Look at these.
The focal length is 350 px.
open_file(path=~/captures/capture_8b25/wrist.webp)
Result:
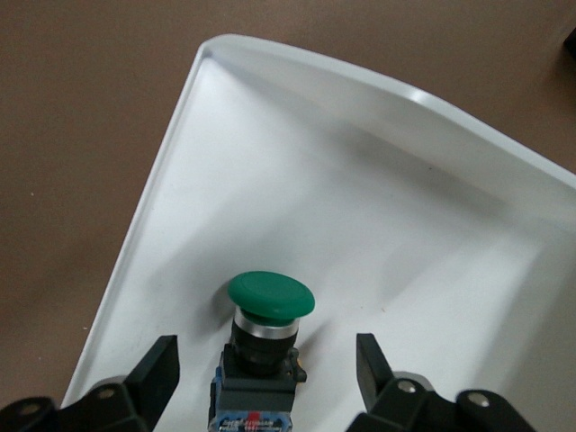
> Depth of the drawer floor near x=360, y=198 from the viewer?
Looks like 172 millimetres.
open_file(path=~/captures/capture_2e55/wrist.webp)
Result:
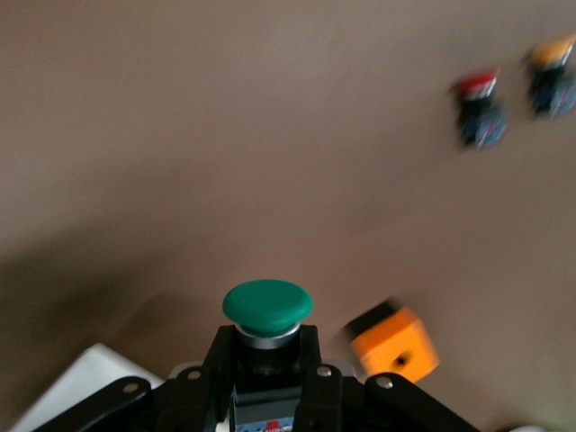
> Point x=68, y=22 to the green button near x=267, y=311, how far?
I get 324 millimetres.
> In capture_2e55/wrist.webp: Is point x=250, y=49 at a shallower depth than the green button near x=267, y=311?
no
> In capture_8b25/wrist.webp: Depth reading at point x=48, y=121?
Looks like 210 millimetres.
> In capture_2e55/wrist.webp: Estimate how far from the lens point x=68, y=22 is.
I'd estimate 304 millimetres.
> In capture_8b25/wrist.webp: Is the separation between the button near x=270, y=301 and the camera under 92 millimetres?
no
